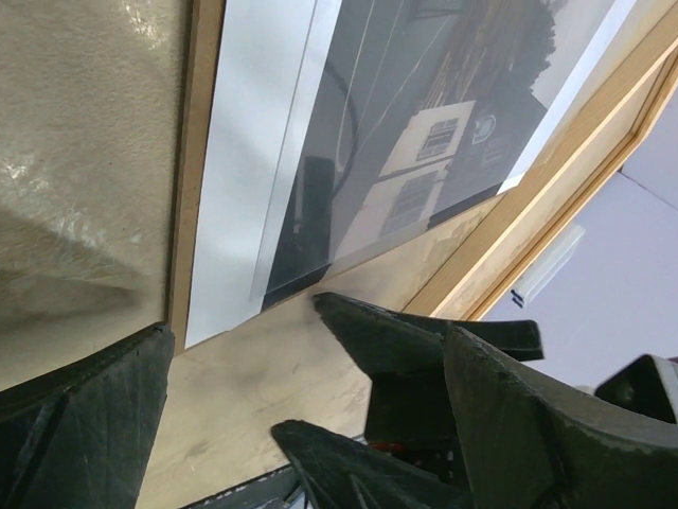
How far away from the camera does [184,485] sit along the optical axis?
0.301 m

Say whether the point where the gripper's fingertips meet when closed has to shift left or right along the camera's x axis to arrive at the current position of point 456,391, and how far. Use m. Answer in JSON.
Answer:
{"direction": "right", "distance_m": 0.044}

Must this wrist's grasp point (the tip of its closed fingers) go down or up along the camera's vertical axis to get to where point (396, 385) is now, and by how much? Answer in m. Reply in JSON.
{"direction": "down", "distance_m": 0.050}

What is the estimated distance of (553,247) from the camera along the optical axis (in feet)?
2.251

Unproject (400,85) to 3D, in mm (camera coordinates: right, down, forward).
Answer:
(22, -61, 166)

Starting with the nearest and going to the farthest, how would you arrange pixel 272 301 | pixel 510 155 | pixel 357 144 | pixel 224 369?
pixel 357 144 < pixel 272 301 < pixel 224 369 < pixel 510 155

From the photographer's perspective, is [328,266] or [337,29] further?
[328,266]

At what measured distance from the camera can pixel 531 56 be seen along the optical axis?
0.230 meters

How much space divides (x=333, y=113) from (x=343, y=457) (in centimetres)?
12.8

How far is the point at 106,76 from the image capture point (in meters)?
0.093

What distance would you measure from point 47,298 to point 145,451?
0.049m

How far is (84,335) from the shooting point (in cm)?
13.9

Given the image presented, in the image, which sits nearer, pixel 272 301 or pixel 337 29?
pixel 337 29

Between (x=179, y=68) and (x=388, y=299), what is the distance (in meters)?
0.265

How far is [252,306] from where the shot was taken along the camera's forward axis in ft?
0.643

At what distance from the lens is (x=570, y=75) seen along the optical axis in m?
0.290

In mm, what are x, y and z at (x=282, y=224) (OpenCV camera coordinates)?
(-21, -11, 171)

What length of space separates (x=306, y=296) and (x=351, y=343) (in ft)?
0.118

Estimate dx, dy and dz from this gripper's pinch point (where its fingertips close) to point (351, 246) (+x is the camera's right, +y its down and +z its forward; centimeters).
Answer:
(1.6, -3.0, 7.6)

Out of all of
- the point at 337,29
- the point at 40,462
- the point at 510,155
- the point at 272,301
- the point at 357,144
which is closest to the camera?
the point at 40,462

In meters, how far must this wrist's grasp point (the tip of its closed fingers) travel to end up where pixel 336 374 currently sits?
0.249

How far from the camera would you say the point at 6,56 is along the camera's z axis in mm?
79

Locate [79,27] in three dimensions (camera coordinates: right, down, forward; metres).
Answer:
(-0.049, -0.043, 0.084)

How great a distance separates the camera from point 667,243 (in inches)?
35.34

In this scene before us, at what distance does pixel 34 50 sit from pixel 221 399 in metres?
0.204

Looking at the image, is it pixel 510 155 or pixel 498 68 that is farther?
pixel 510 155

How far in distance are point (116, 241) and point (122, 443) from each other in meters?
0.053
